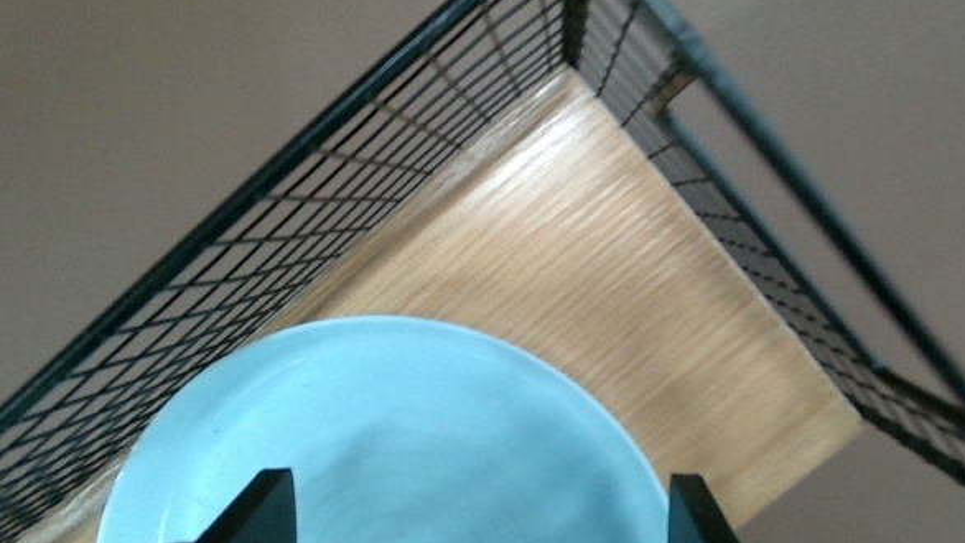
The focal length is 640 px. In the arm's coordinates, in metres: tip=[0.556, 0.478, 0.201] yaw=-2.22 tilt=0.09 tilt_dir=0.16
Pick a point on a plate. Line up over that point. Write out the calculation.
Plate: at (481, 509)
Where the gripper would land: (503, 440)
Error right in the picture ≈ -0.008 m
Error up in the picture ≈ -0.025 m
Picture right, in the arm's axes = (cos(yaw), sin(yaw)) = (cos(-2.22), sin(-2.22)) = (-0.605, -0.797)
Picture up, in the arm's axes = (-sin(yaw), cos(yaw)) = (0.797, -0.605)
Move = error right × picture right + error up × picture up = -0.008 × (-0.605, -0.797) + (-0.025) × (0.797, -0.605) = (-0.015, 0.022) m
Goal = tip + move = (0.556, 0.478) + (-0.015, 0.022) = (0.541, 0.500) m
Distance to move = √((-0.015)² + 0.022²) = 0.027 m
Lined up before the move (within 0.02 m)? 0.027 ≥ 0.02, so no
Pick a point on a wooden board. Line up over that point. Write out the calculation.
Wooden board: at (550, 242)
Where the gripper would land: (503, 440)
Error right in the picture ≈ 0.015 m
Error up in the picture ≈ 0.061 m
Picture right, in the arm's axes = (cos(yaw), sin(yaw)) = (cos(-2.22), sin(-2.22)) = (-0.605, -0.797)
Picture up, in the arm's axes = (-sin(yaw), cos(yaw)) = (0.797, -0.605)
Move = error right × picture right + error up × picture up = 0.015 × (-0.605, -0.797) + 0.061 × (0.797, -0.605) = (0.040, -0.049) m
Goal = tip + move = (0.556, 0.478) + (0.040, -0.049) = (0.596, 0.429) m
Distance to move = √(0.040² + (-0.049)²) = 0.063 m
Lined up before the move (within 0.02 m)? 0.063 ≥ 0.02, so no
